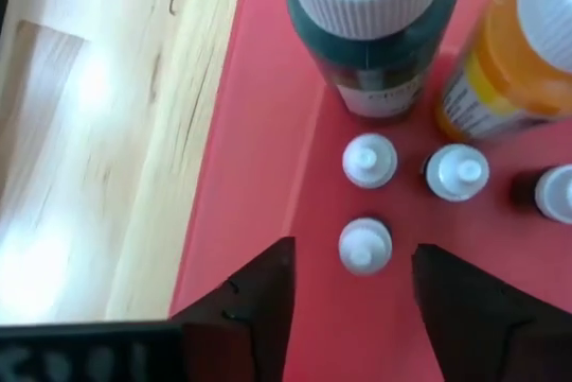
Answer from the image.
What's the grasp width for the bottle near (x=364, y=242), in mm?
16 mm
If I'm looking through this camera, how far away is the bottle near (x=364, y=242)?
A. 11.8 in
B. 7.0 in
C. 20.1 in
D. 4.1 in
D
